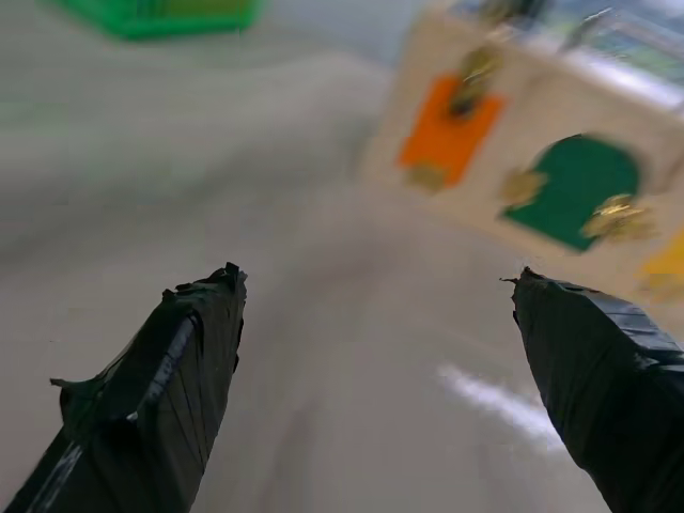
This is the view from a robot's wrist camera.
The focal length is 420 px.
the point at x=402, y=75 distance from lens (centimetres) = 24.3
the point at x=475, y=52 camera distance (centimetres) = 22.5
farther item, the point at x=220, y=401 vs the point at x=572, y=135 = point at x=572, y=135
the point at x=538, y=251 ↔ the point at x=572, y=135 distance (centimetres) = 7.5
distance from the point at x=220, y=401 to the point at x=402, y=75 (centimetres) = 21.6
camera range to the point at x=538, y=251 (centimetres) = 27.1
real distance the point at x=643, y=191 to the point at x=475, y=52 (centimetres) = 12.3
